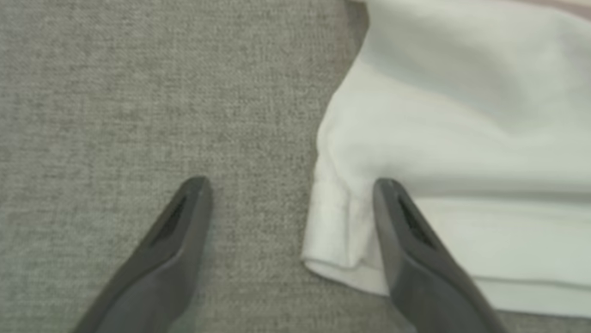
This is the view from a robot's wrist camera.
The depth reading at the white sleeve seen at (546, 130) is 10.1 cm.
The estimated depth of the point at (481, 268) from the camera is 9.5 cm.
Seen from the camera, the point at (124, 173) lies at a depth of 9.9 cm.
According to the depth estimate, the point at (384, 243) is 9.1 cm from the camera.
